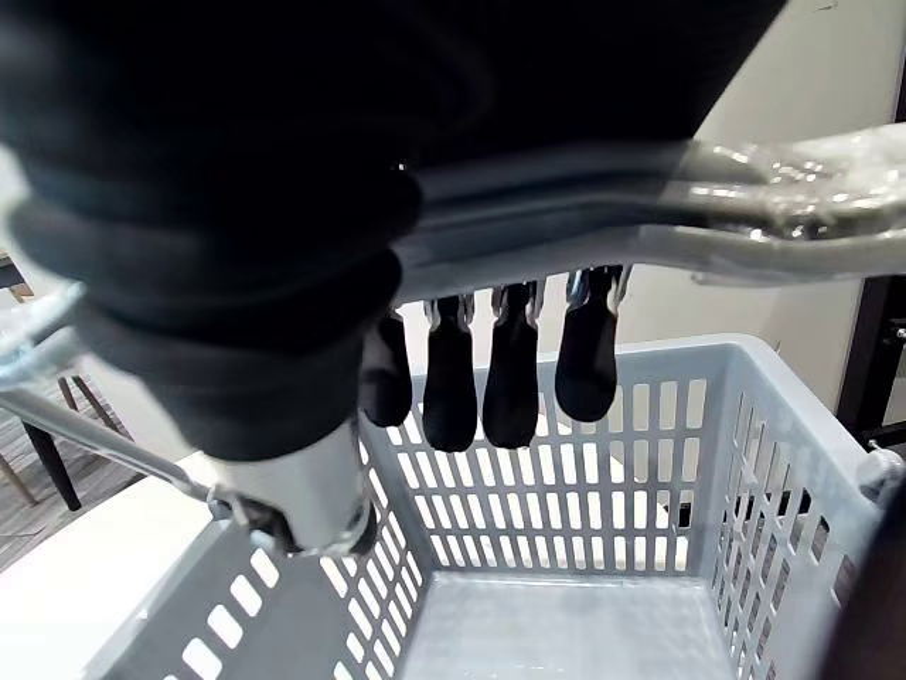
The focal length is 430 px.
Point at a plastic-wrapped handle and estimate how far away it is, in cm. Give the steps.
Location: (511, 393)
Opposite edges: (490, 366), (535, 366)
Size in pixels = 535 - 490 = 45 px
Physical size: about 1.3 cm
Depth = focal length * physical size / size in pixels = 430 * 1.3 / 45 = 12.4 cm
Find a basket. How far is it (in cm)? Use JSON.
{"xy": [681, 537], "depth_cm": 32.6}
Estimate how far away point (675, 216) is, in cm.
6.9
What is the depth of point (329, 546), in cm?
9.4
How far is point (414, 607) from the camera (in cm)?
35.6
